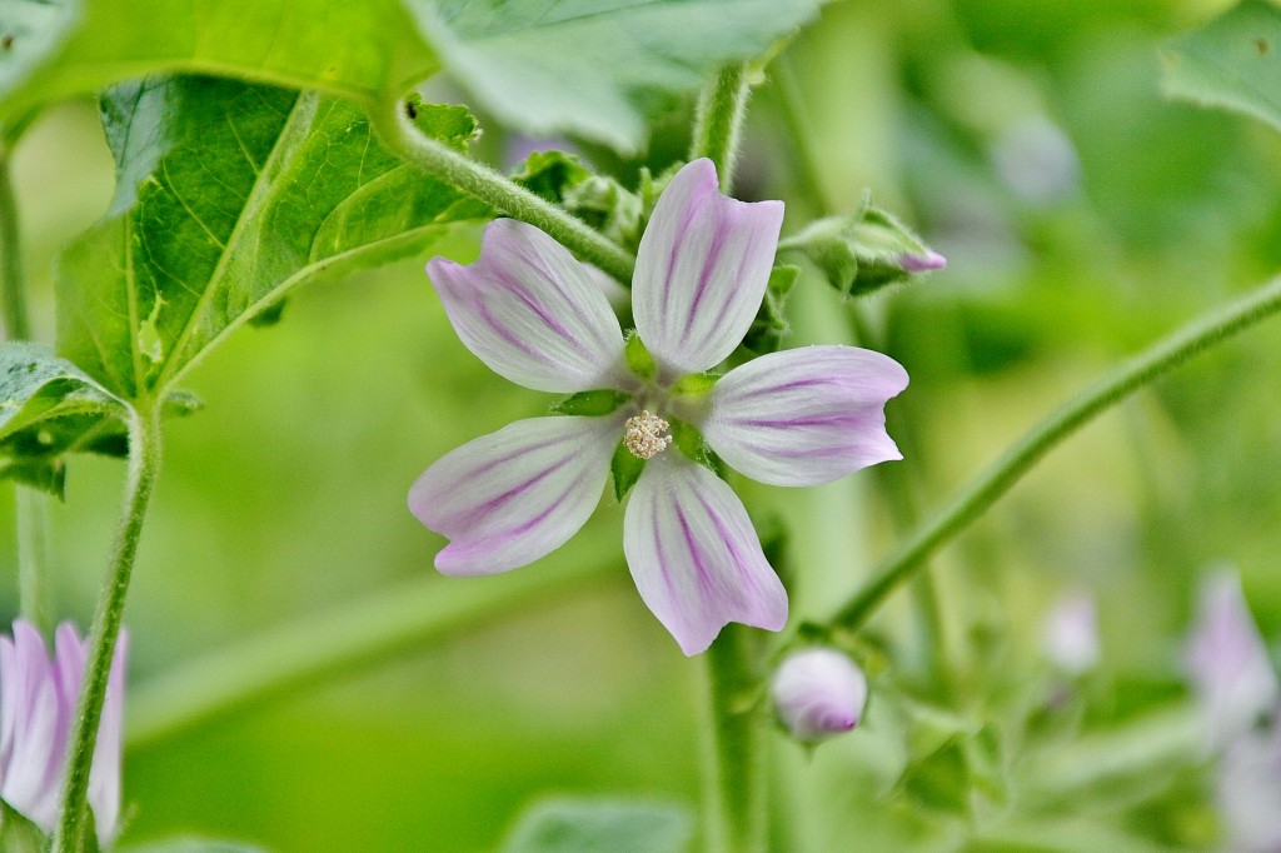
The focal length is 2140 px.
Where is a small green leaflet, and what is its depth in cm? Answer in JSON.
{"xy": [234, 219], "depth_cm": 17.3}
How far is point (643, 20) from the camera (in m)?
0.158
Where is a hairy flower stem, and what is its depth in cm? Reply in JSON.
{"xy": [106, 623], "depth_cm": 16.0}
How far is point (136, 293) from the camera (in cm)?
17.3
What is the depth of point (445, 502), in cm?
16.6
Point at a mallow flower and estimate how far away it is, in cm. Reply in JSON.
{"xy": [647, 407], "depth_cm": 17.7}
